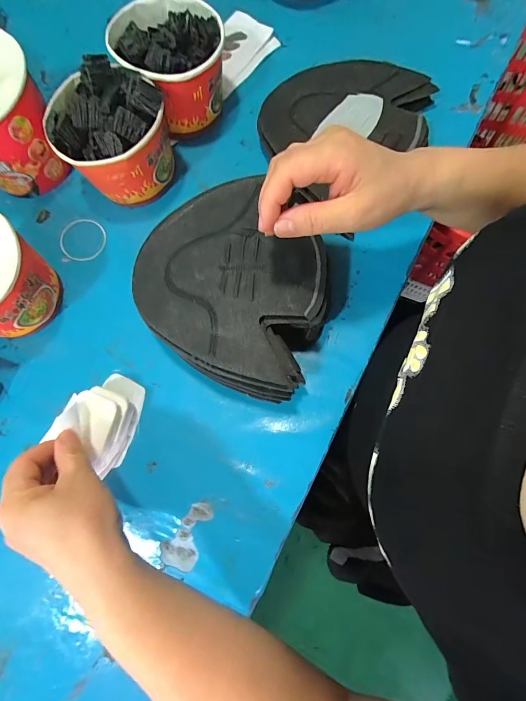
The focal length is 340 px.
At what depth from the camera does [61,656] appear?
312 millimetres

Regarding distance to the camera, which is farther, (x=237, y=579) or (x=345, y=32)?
(x=345, y=32)

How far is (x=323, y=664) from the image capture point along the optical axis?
871 mm

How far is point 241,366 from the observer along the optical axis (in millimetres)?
297

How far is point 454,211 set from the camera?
28.1cm

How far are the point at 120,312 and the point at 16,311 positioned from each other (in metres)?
0.093

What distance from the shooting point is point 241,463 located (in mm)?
344

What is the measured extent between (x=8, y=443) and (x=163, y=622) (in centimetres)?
25.1

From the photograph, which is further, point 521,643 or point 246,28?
point 246,28

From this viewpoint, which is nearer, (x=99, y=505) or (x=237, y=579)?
(x=99, y=505)

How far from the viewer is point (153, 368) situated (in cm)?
36.5

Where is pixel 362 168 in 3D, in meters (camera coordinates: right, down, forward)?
(0.066, -0.120, 0.227)

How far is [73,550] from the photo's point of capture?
0.220 metres

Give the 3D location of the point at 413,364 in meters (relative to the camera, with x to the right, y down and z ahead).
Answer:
(0.099, 0.009, 0.226)

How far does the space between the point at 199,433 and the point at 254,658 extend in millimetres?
181

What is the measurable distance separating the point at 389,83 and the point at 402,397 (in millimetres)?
377

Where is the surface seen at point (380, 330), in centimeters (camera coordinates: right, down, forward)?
(12.5, -2.1, 36.7)

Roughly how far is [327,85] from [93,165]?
0.920ft

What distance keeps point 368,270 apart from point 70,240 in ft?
1.129

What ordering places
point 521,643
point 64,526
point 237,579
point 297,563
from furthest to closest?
point 297,563 → point 237,579 → point 64,526 → point 521,643

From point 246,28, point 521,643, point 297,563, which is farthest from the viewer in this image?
point 297,563

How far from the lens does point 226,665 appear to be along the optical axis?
21.7cm

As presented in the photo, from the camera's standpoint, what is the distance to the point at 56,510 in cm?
23.2
